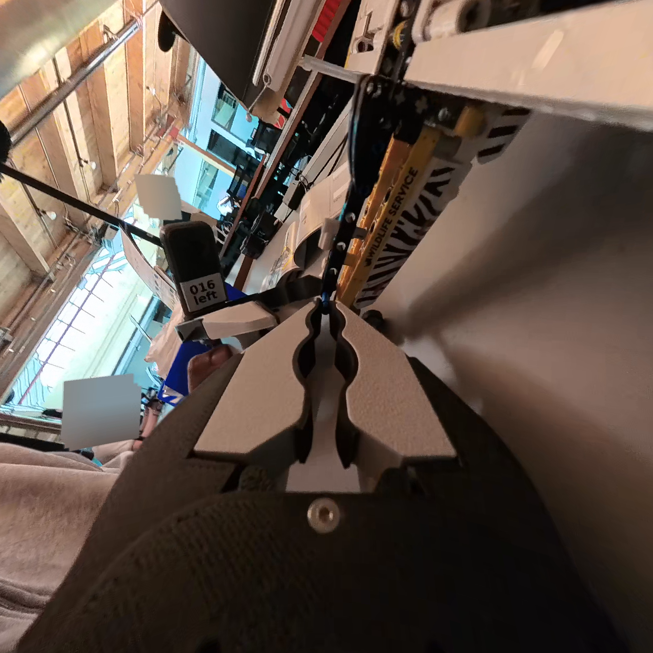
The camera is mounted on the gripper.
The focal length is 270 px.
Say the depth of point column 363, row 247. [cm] 14.1
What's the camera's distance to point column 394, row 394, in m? 0.079
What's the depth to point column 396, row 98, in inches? 3.7
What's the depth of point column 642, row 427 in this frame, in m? 0.074
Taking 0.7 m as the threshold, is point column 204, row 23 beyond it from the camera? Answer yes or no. No.
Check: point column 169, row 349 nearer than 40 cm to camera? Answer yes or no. No.
